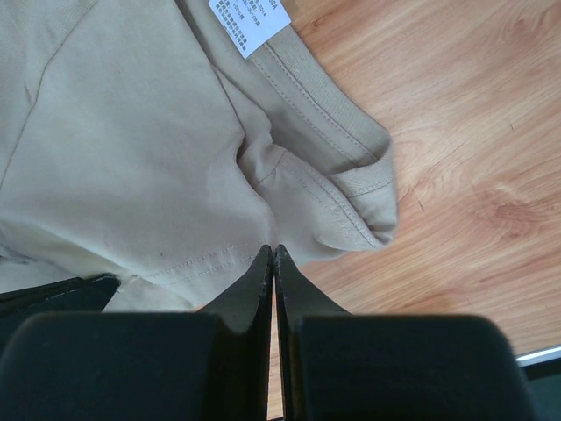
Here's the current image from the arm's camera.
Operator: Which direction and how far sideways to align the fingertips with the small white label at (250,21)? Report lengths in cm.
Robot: Left 1.1 centimeters
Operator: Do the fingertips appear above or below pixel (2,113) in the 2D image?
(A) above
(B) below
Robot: B
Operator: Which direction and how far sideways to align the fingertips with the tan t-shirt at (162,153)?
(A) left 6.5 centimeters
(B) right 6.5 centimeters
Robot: A
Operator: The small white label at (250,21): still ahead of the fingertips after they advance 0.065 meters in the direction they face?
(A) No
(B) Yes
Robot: B
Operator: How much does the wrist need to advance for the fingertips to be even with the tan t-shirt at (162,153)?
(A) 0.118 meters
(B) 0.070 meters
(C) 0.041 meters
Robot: B
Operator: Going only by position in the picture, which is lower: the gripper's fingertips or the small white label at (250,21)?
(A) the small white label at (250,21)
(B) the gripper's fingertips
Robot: B
